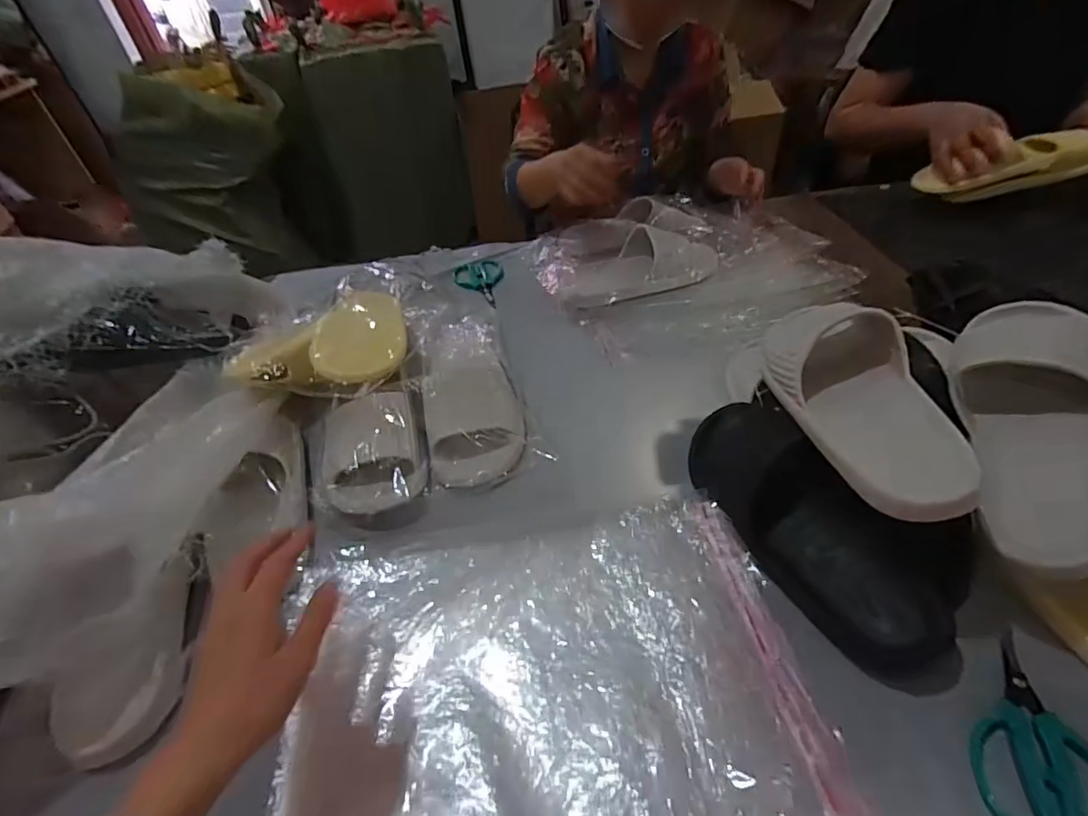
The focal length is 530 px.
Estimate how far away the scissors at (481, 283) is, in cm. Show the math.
Edge pixels: (453, 274), (495, 299)
Real size across the line of sight: about 8.3 cm
Apparent size = sqrt((495 - 453)^2 + (299 - 274)^2) = 49 px
Distance from the camera = focal length * real size / apparent size = 530 * 8.3 / 49 = 89.8 cm
